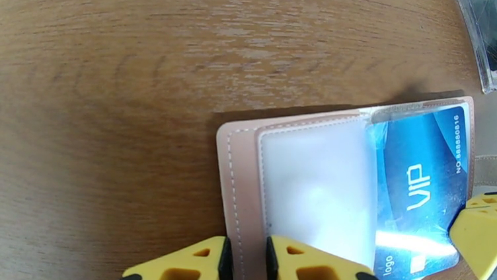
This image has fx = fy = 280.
> To end up at the blue card near (423, 181), should the card holder near (291, 174) be nudged left or right?
Options: left | right
right
> Down or up in the image: which way moves the gripper away from the card holder near (291, 174)?
Options: up | down
down
